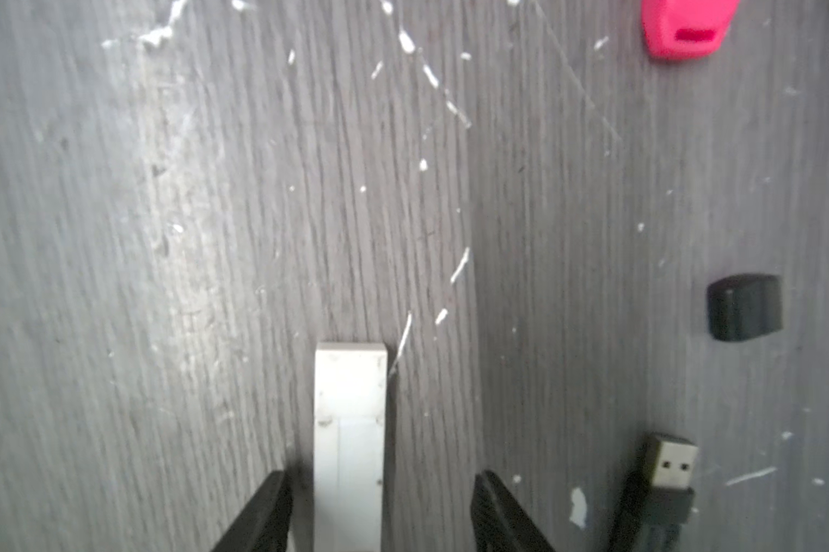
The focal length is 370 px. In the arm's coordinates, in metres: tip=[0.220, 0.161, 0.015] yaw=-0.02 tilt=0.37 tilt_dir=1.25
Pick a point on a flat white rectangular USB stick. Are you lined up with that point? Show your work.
Flat white rectangular USB stick: pixel (350, 402)
Where the gripper would land: (389, 477)
Error right in the picture ≈ -0.011 m
Error up in the picture ≈ 0.023 m
Picture right, in the arm's axes = (cos(yaw), sin(yaw)) = (cos(-0.02), sin(-0.02)) = (1.000, -0.020)
Picture up, in the arm's axes = (-sin(yaw), cos(yaw)) = (0.020, 1.000)
Move = error right · picture right + error up · picture up = -0.011 · (1.000, -0.020) + 0.023 · (0.020, 1.000) = (-0.011, 0.023) m
Target = tip + move = (0.220, 0.161) + (-0.011, 0.023) = (0.209, 0.184) m
Length of the move = √((-0.011)² + 0.023²) = 0.025 m
Lined up (within 0.02 m)? 0.025 ≥ 0.02, so no
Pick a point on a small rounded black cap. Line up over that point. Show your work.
Small rounded black cap: pixel (744, 306)
Where the gripper would land: (389, 477)
Error right in the picture ≈ 0.093 m
Error up in the picture ≈ 0.045 m
Picture right, in the arm's axes = (cos(yaw), sin(yaw)) = (cos(-0.02), sin(-0.02)) = (1.000, -0.020)
Picture up, in the arm's axes = (-sin(yaw), cos(yaw)) = (0.020, 1.000)
Move = error right · picture right + error up · picture up = 0.093 · (1.000, -0.020) + 0.045 · (0.020, 1.000) = (0.094, 0.043) m
Target = tip + move = (0.220, 0.161) + (0.094, 0.043) = (0.314, 0.204) m
Length of the move = √(0.094² + 0.043²) = 0.103 m
Already lined up (within 0.02 m)? 0.103 ≥ 0.02, so no
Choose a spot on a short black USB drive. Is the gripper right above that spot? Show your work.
Short black USB drive: pixel (655, 508)
Where the gripper would land: (389, 477)
Error right in the picture ≈ 0.074 m
Error up in the picture ≈ -0.009 m
Picture right, in the arm's axes = (cos(yaw), sin(yaw)) = (cos(-0.02), sin(-0.02)) = (1.000, -0.020)
Picture up, in the arm's axes = (-sin(yaw), cos(yaw)) = (0.020, 1.000)
Move = error right · picture right + error up · picture up = 0.074 · (1.000, -0.020) + (-0.009) · (0.020, 1.000) = (0.074, -0.010) m
Target = tip + move = (0.220, 0.161) + (0.074, -0.010) = (0.294, 0.151) m
Length of the move = √(0.074² + (-0.010)²) = 0.075 m
Lined up (within 0.02 m)? 0.075 ≥ 0.02, so no
